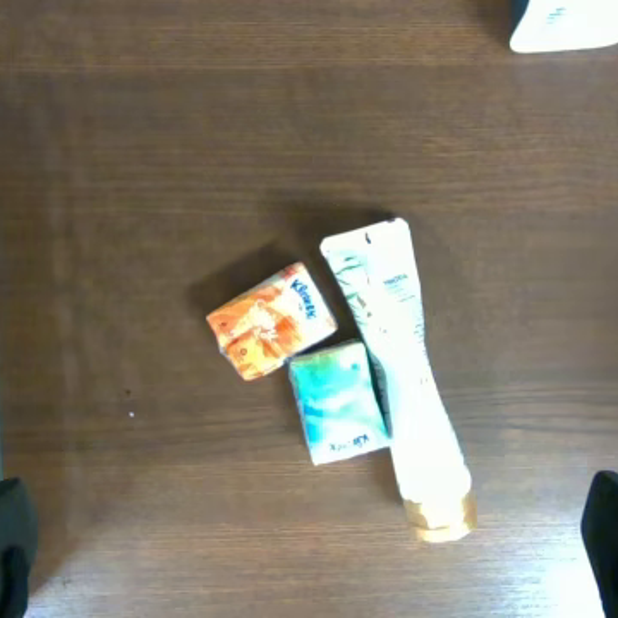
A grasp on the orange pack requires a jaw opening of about 0.051m.
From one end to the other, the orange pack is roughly 0.076m.
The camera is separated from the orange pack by 0.373m.
